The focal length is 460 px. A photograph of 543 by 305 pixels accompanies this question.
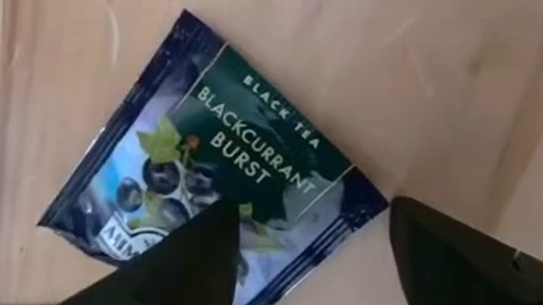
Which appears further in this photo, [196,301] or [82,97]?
[82,97]

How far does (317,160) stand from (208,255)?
0.132ft

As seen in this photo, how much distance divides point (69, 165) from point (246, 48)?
6.2cm

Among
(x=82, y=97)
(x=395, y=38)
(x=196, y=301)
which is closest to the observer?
(x=196, y=301)

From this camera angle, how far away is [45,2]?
4.53 inches

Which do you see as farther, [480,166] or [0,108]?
[0,108]

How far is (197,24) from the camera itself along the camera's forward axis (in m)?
0.106

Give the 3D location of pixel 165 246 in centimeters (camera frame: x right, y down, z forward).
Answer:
(-1.8, 1.6, 7.9)

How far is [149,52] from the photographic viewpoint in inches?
4.38

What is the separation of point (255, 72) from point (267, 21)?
12mm

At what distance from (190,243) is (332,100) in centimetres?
4.6

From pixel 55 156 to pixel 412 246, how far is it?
0.098m

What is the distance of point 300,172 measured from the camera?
0.358ft

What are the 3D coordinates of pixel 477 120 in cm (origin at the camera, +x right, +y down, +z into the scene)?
(4.4, -0.7, 9.6)

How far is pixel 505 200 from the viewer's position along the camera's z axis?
0.325ft

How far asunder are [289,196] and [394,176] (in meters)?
0.025

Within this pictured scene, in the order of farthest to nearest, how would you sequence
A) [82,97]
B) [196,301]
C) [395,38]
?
[82,97], [395,38], [196,301]

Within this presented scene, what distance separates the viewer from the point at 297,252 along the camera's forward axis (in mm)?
115

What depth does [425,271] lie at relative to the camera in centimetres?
8.7

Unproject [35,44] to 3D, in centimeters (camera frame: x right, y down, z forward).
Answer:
(-6.2, -2.8, 11.9)

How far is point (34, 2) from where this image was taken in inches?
4.56

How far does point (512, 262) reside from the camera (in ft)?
0.228
